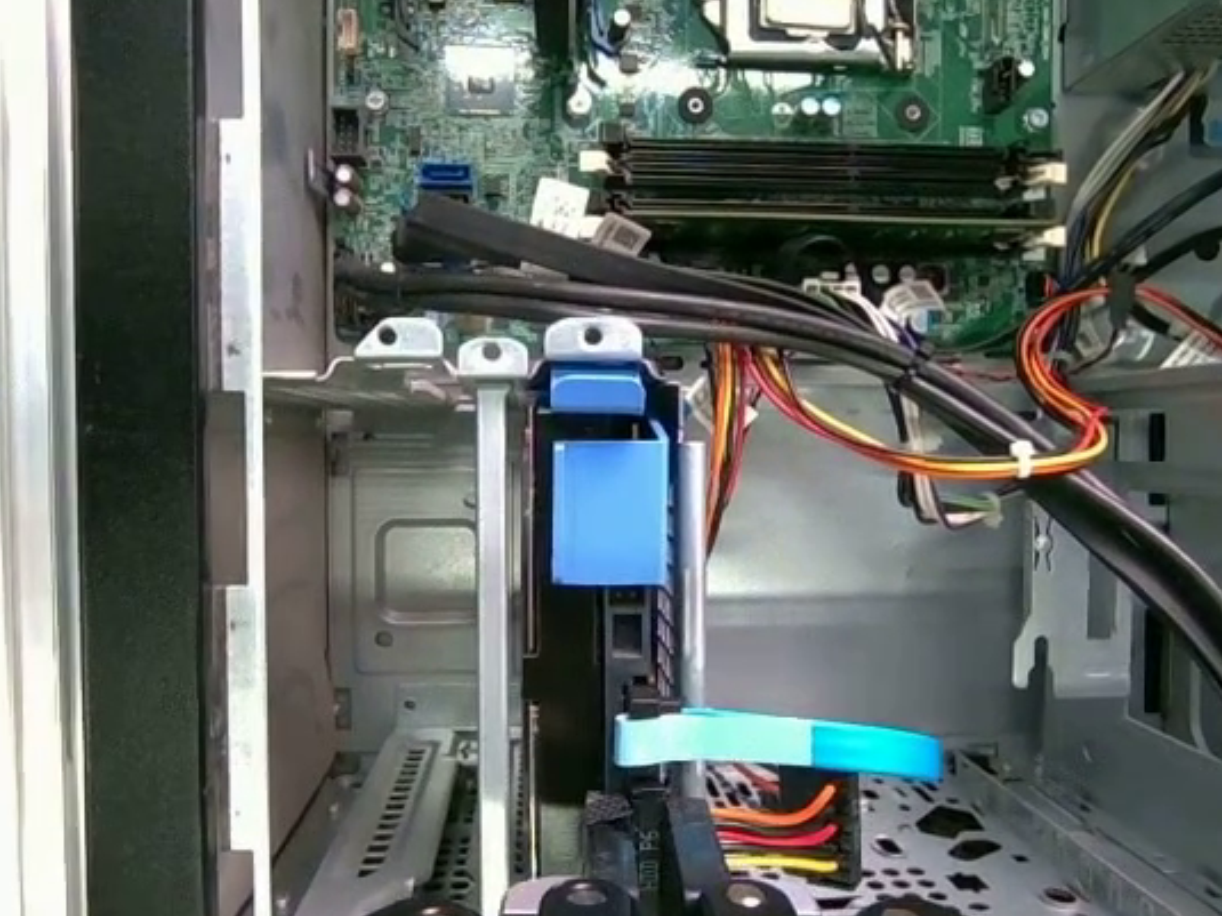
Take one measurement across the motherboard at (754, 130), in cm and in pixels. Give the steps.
Actual size ≈ 24.4 cm
Edges: (332, 130), (1051, 130)
Apparent size = 1051 - 332 = 719 px
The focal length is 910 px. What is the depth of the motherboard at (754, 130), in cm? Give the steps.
Depth = focal length × actual size / apparent size = 910 × 24.4 / 719 = 30.9 cm
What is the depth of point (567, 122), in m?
0.299
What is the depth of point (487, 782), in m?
0.164
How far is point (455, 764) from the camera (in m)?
0.283
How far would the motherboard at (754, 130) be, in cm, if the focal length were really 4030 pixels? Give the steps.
Depth = focal length × actual size / apparent size = 4030 × 24.4 / 719 = 136.8 cm
